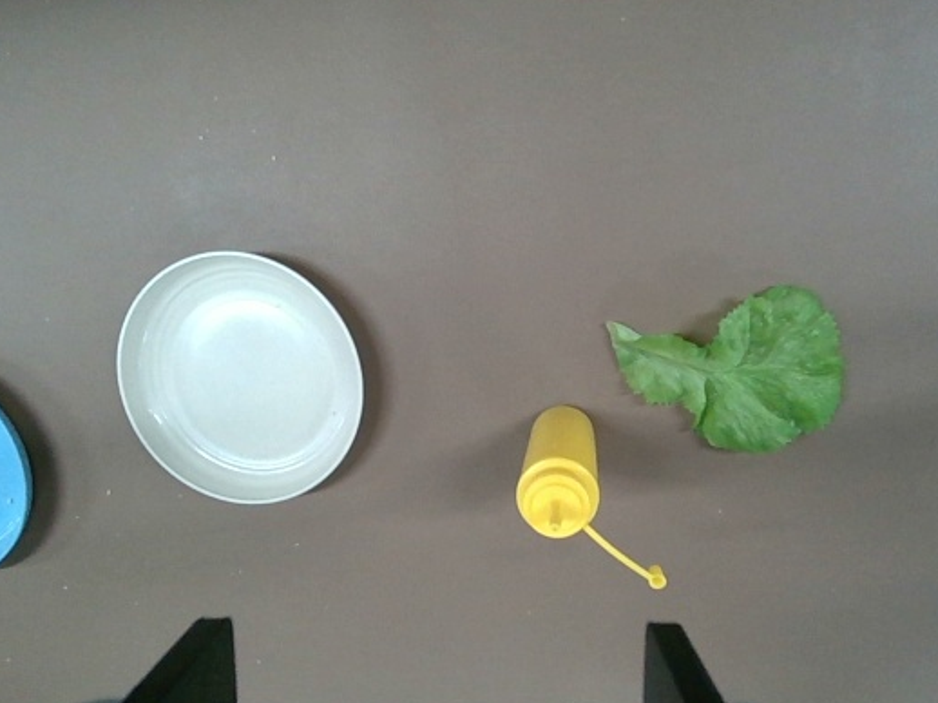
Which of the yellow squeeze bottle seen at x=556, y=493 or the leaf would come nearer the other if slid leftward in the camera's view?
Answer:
The leaf.
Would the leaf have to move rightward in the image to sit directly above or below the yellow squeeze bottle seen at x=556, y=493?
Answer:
No.
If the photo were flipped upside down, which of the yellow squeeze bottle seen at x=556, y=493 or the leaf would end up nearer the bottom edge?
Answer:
The leaf.
